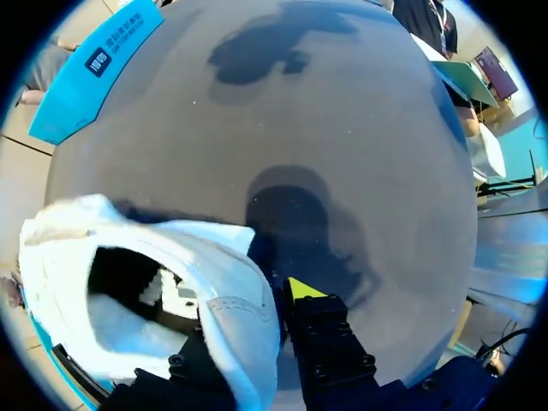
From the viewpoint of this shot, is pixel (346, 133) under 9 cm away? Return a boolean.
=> false
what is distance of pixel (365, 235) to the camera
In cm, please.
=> 14.3 cm
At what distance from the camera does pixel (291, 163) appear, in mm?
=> 151 mm
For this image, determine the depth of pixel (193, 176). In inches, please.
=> 6.1 in
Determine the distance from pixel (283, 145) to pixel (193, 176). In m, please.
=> 0.087 m
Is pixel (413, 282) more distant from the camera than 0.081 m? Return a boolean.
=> true
